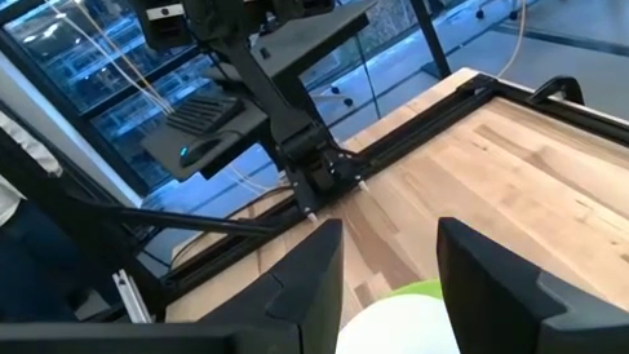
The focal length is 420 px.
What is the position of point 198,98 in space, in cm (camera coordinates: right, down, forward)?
(-43.9, -30.0, 163.5)

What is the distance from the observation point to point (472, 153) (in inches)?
26.89

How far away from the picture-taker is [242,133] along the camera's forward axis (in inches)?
46.82

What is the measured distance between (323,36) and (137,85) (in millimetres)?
2978

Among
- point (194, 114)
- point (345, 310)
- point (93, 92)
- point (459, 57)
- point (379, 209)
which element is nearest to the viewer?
point (345, 310)

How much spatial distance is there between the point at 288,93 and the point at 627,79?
75.59 inches

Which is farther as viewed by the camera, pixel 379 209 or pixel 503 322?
pixel 379 209

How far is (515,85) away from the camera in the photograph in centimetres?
74.9

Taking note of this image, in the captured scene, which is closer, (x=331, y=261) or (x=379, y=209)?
(x=331, y=261)

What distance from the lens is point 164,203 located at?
12.180 ft

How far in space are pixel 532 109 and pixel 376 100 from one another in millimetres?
2712

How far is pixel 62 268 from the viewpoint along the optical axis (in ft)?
6.48

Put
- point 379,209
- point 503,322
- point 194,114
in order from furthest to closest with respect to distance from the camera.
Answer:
point 194,114
point 379,209
point 503,322

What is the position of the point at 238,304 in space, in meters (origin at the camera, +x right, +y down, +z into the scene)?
(-0.011, 0.019, 0.065)

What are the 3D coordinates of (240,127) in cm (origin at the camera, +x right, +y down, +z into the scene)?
(-20.7, -14.3, 121.8)

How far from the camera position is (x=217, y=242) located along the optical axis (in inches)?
33.51

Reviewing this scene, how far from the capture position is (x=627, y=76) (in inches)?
80.78

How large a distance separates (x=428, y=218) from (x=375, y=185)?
160 millimetres

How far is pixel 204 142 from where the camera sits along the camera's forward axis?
1203mm

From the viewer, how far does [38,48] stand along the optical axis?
140.12 inches

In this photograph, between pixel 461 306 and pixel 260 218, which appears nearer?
pixel 461 306

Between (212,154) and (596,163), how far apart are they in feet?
3.00

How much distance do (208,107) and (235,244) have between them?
2.449 feet
